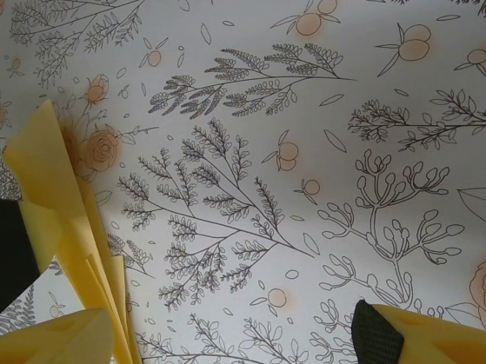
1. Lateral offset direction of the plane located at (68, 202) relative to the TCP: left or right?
My answer: left.
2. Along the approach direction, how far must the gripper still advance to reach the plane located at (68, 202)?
Roughly 0.124 metres ahead of the tips.
